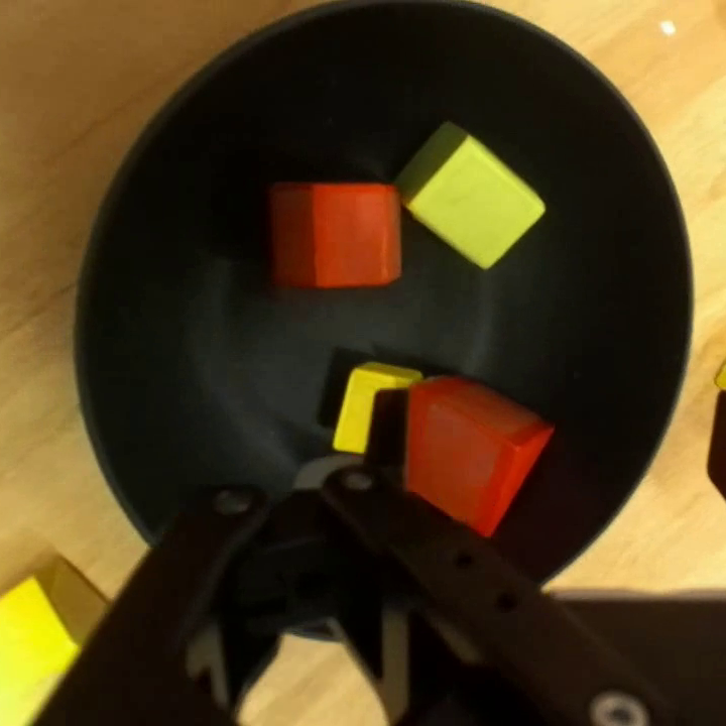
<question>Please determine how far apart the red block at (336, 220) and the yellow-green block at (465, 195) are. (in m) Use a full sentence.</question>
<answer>The segment joining the red block at (336, 220) and the yellow-green block at (465, 195) has a length of 0.043 m.</answer>
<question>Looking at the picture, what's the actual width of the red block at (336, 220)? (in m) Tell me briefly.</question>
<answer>For the red block at (336, 220), the width is 0.036 m.</answer>
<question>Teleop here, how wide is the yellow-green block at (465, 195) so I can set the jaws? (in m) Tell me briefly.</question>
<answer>Edge to edge, the yellow-green block at (465, 195) spans 0.029 m.</answer>
